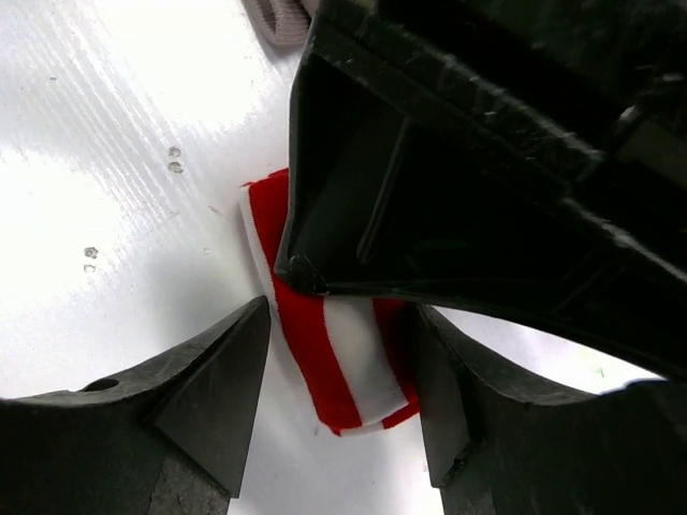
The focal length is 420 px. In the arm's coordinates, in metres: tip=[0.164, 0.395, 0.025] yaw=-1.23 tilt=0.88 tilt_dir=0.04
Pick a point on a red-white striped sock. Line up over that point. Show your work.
Red-white striped sock: pixel (345, 340)
Going straight down, the gripper lands at: (337, 307)
Gap right in the picture ≈ -0.005 m
Gap up in the picture ≈ -0.006 m
Picture right, in the arm's axes = (cos(yaw), sin(yaw)) = (cos(-1.23), sin(-1.23)) = (0.334, -0.942)
Picture up, in the arm's axes = (-sin(yaw), cos(yaw)) = (0.942, 0.334)
Move = gap right × picture right + gap up × picture up = -0.005 × (0.334, -0.942) + (-0.006) × (0.942, 0.334) = (-0.007, 0.003) m
Goal = tip + move = (0.164, 0.395) + (-0.007, 0.003) = (0.157, 0.398) m
Length of the move = √((-0.007)² + 0.003²) = 0.008 m
Already lined up (within 0.02 m)? 0.008 < 0.02, so yes
